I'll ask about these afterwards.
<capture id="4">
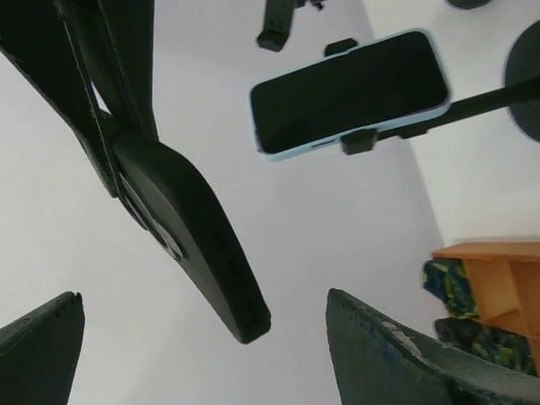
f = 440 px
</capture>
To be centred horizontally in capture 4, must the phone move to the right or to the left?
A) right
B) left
B

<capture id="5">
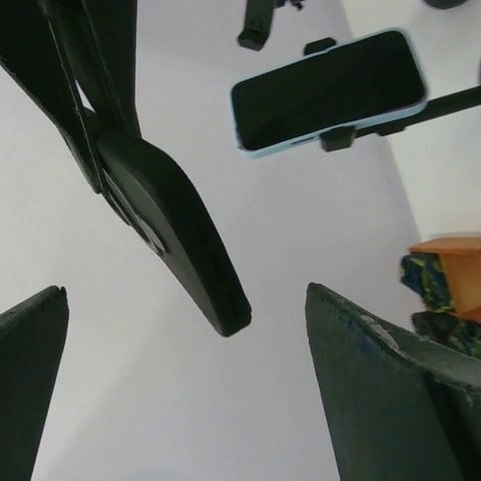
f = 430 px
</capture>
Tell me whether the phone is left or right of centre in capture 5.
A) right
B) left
A

